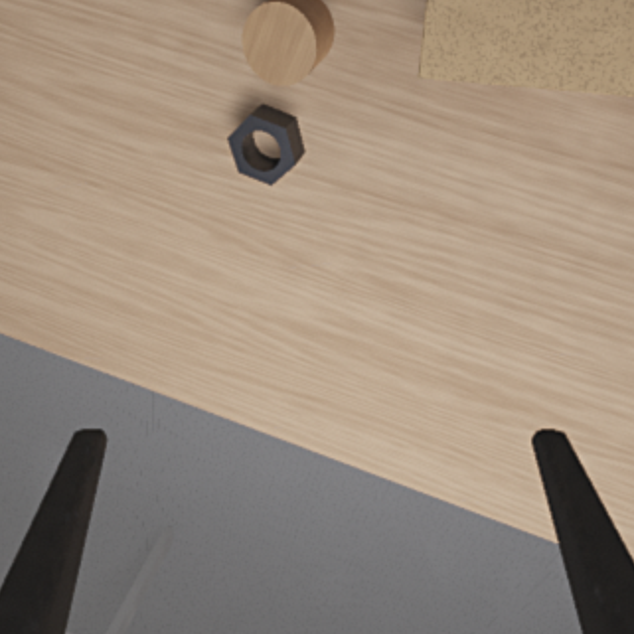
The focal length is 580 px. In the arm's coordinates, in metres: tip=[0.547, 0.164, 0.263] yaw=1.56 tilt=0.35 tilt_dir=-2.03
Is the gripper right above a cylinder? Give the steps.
Cylinder: at (287, 36)
Where the gripper would land: (440, 115)
Error right in the picture: about -0.064 m
Error up in the picture: about 0.034 m
Picture right, in the arm's axes = (cos(yaw), sin(yaw)) = (cos(1.56), sin(1.56)) = (0.011, 1.000)
Picture up, in the arm's axes = (-sin(yaw), cos(yaw)) = (-1.000, 0.011)
Move = error right * picture right + error up * picture up = -0.064 * (0.011, 1.000) + 0.034 * (-1.000, 0.011) = (-0.035, -0.064) m
New position = tip + move = (0.547, 0.164) + (-0.035, -0.064) = (0.512, 0.100) m
Length of the move = sqrt((-0.035)^2 + (-0.064)^2) = 0.073 m
Lined up (within 0.02 m)? 0.073 >= 0.02, so no
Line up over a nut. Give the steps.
Nut: at (253, 157)
Where the gripper would land: (440, 115)
Error right in the picture: about -0.090 m
Error up in the picture: about -0.030 m
Picture right, in the arm's axes = (cos(yaw), sin(yaw)) = (cos(1.56), sin(1.56)) = (0.011, 1.000)
Picture up, in the arm's axes = (-sin(yaw), cos(yaw)) = (-1.000, 0.011)
Move = error right * picture right + error up * picture up = -0.090 * (0.011, 1.000) + (-0.030) * (-1.000, 0.011) = (0.029, -0.090) m
New position = tip + move = (0.547, 0.164) + (0.029, -0.090) = (0.576, 0.074) m
Length of the move = sqrt(0.029^2 + (-0.090)^2) = 0.095 m
Already lined up (within 0.02 m)? 0.095 >= 0.02, so no
